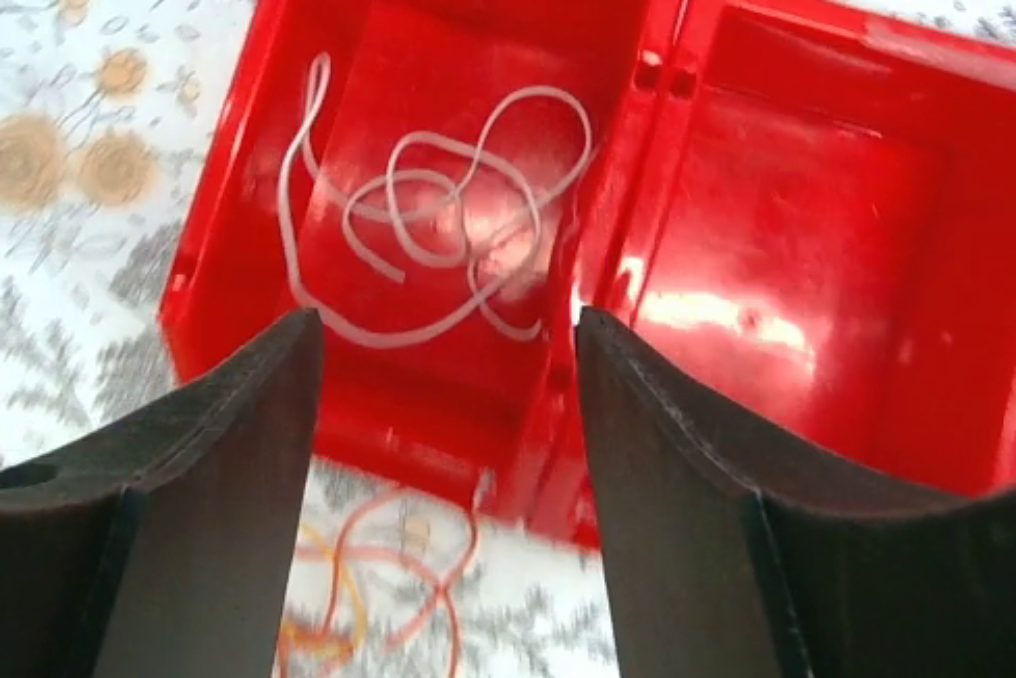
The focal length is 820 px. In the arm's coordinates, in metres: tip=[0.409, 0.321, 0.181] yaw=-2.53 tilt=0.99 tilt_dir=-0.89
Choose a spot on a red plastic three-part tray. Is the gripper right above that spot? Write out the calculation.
Red plastic three-part tray: pixel (493, 123)
Spot straight below the gripper: (495, 326)
Error right in the image ≈ 0.000 m
Error up in the image ≈ 0.075 m
Image right, in the arm's axes = (cos(yaw), sin(yaw)) = (cos(-2.53), sin(-2.53)) = (-0.819, -0.574)
Image up, in the arm's axes = (-sin(yaw), cos(yaw)) = (0.574, -0.819)
Move = error right × image right + error up × image up = 0.000 × (-0.819, -0.574) + 0.075 × (0.574, -0.819) = (0.043, -0.061) m
Goal = tip + move = (0.409, 0.321) + (0.043, -0.061) = (0.452, 0.260) m
Length of the move = √(0.043² + (-0.061)²) = 0.075 m
Lined up (within 0.02 m)? 0.075 ≥ 0.02, so no
